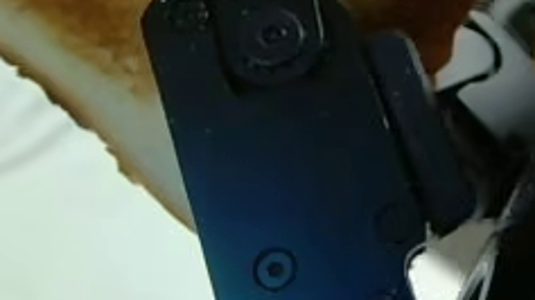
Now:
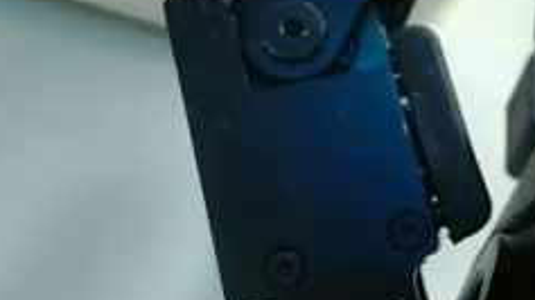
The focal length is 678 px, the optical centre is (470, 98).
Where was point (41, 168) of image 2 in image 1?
out of view
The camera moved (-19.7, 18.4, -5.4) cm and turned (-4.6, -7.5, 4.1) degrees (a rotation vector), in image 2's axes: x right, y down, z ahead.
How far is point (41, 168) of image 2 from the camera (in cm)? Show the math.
Match in image 1: out of view, so can't triangulate
Depth by eye ≈ 16.2 cm
